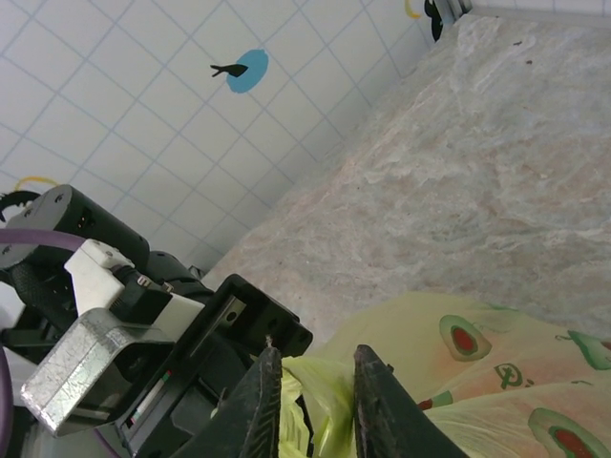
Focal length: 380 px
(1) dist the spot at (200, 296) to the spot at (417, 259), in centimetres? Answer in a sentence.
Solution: Between the spot at (200, 296) and the spot at (417, 259), the distance is 30.9 centimetres.
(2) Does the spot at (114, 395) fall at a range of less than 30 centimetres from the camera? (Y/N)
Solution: Y.
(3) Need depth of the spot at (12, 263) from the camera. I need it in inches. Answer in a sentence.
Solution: Seen from the camera, the spot at (12, 263) lies at a depth of 7.6 inches.
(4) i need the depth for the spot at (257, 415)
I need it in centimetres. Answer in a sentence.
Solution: The spot at (257, 415) appears at a camera distance of 6.4 centimetres.
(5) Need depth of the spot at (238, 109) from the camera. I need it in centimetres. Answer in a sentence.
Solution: From where the picture was taken, the spot at (238, 109) is about 65.6 centimetres away.
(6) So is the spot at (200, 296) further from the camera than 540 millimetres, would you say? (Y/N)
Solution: N.
